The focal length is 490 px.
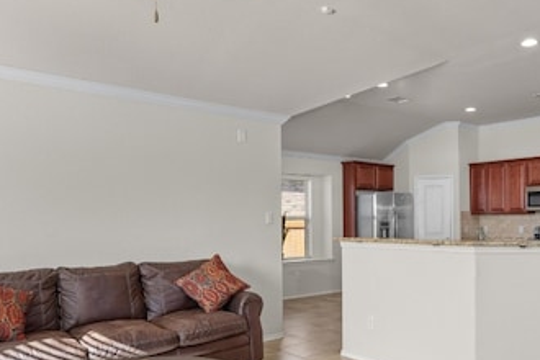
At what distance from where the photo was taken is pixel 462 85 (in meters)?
5.36

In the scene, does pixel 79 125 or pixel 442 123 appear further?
pixel 442 123

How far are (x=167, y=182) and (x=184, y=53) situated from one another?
58.3 inches

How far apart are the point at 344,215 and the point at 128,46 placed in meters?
5.45

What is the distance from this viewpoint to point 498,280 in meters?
3.25

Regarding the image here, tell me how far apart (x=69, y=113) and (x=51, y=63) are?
20.5 inches

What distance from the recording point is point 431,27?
344 cm

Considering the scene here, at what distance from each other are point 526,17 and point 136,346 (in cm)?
366

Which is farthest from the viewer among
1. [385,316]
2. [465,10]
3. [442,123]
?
[442,123]

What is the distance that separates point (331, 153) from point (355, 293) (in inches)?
165

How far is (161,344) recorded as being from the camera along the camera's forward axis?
3789 mm

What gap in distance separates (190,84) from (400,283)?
2.60 meters

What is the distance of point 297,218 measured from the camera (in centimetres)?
854

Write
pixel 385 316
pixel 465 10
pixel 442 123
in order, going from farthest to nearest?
1. pixel 442 123
2. pixel 385 316
3. pixel 465 10

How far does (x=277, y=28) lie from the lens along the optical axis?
3.53 meters

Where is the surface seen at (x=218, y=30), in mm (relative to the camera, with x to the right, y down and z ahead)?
(-317, -1017, 3604)

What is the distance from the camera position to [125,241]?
15.9ft

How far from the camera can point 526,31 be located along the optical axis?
11.8ft

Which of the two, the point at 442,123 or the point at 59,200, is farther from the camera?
the point at 442,123

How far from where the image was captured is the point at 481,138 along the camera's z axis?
758cm

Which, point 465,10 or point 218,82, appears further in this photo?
point 218,82

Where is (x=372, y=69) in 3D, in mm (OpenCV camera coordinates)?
(911, -959, 4271)

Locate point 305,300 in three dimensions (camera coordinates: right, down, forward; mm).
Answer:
(608, 1994, 8005)
